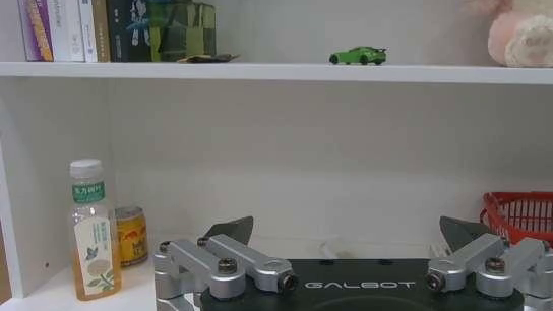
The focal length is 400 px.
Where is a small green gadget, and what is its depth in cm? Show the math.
Position in the image: (358, 57)
Edges: (329, 55), (386, 55)
Apparent span = 386 - 329 = 57 px
Physical span ≈ 8.1 cm
Distance = focal length × physical span / apparent span = 400 × 8.1 / 57 = 56.8 cm
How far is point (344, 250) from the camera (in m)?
0.73
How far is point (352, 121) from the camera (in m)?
0.74
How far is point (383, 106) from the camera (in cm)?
72.7
